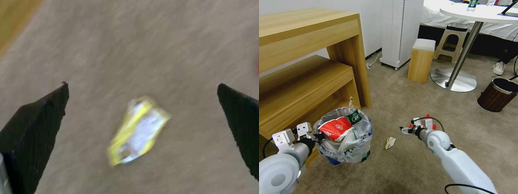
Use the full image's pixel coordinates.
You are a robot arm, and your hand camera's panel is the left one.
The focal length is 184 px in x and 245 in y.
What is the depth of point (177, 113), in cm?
30.4
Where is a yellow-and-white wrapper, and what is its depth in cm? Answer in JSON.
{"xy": [138, 130], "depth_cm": 31.4}
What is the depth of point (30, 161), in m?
0.08
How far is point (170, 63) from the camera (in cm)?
33.2
